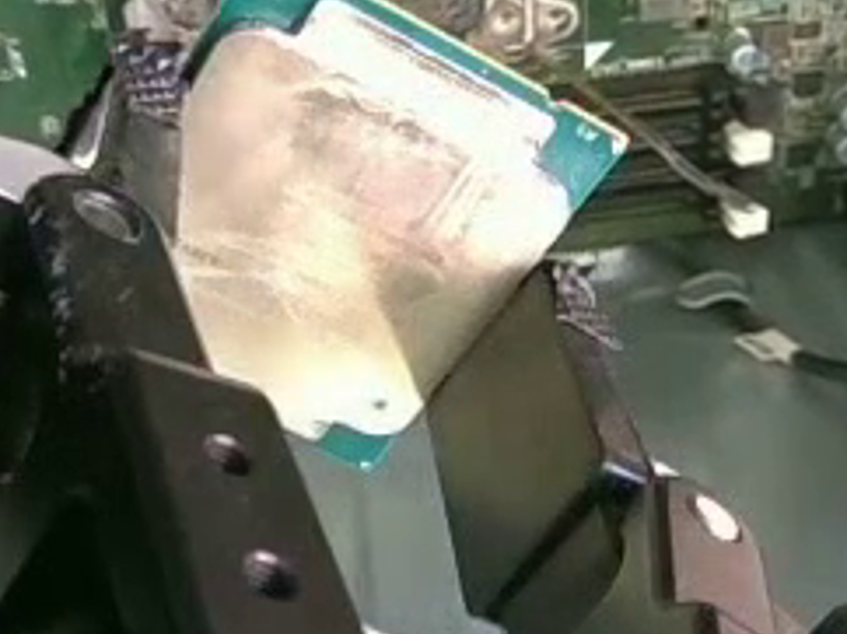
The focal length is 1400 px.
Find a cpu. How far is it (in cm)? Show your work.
Pixel: (369, 215)
Edge pixels: (177, 125), (499, 303)
Span in pixels = sqrt((499 - 177)^2 + (303 - 125)^2) = 368 px
Actual span ≈ 4.0 cm
Depth = focal length * actual span / span in pixels = 1400 * 4.0 / 368 = 15.2 cm
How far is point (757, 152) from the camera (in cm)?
30.9
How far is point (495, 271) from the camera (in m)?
0.15
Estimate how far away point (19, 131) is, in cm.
33.1
